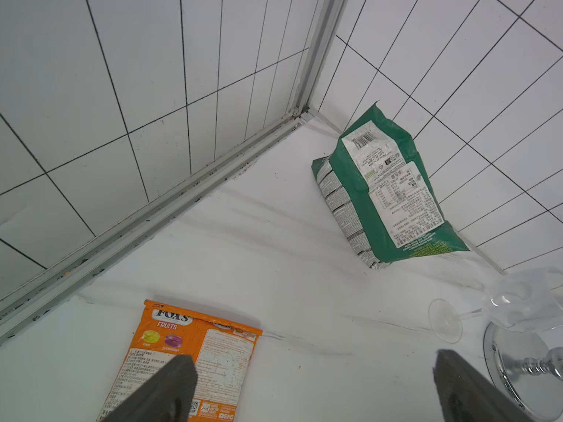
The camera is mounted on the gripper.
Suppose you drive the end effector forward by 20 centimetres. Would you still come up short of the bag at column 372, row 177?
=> yes
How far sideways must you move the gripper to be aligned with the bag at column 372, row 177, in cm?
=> right: 10.2 centimetres
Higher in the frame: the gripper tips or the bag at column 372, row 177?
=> the bag at column 372, row 177
